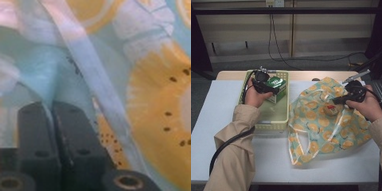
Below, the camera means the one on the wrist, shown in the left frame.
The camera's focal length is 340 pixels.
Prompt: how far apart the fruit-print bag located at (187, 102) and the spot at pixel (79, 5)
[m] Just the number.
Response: 0.058

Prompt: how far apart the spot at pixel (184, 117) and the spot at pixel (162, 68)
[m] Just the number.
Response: 0.021

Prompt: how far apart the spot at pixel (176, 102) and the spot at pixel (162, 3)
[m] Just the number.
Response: 0.108

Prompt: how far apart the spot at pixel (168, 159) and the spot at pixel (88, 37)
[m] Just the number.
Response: 0.060

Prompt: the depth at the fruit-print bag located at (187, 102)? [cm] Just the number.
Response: 13.7

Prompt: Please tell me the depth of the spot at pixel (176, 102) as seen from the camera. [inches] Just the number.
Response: 5.5

